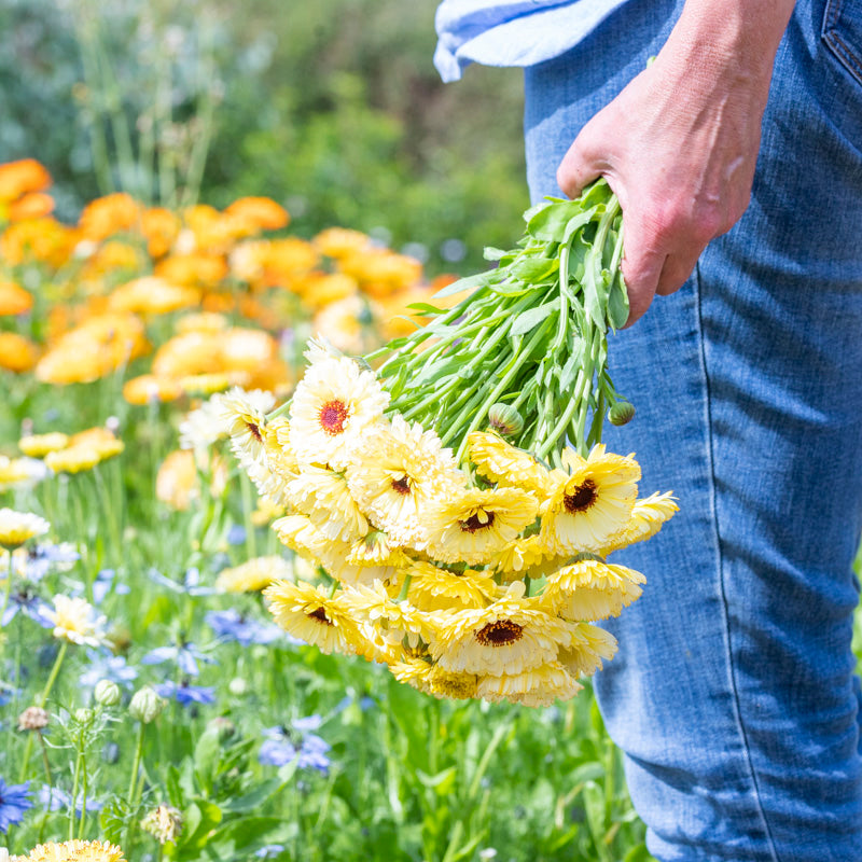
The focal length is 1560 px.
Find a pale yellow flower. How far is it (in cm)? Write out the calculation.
Location: (402, 478)
Edge pixels: (395, 416), (407, 544)
Span in the image = sqrt((407 - 395)**2 + (544 - 416)**2) = 129 px
True span ~ 4.8 cm
Distance from the camera = focal length * true span / span in the image = 1560 * 4.8 / 129 = 58.0 cm
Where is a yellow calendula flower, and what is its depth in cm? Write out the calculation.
Location: (503, 637)
Edge pixels: (431, 649), (577, 625)
Span in the image = sqrt((577 - 431)**2 + (649 - 625)**2) = 148 px
True span ~ 5.5 cm
Distance from the camera = focal length * true span / span in the image = 1560 * 5.5 / 148 = 58.0 cm
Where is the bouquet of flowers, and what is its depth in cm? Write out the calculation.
Location: (468, 478)
Edge pixels: (390, 668), (601, 181)
Span in the image = sqrt((601 - 390)**2 + (668 - 181)**2) = 531 px
True span ~ 20.3 cm
Distance from the camera = focal length * true span / span in the image = 1560 * 20.3 / 531 = 59.6 cm
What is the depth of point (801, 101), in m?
0.659
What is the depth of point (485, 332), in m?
0.637
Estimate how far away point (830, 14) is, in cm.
64.3
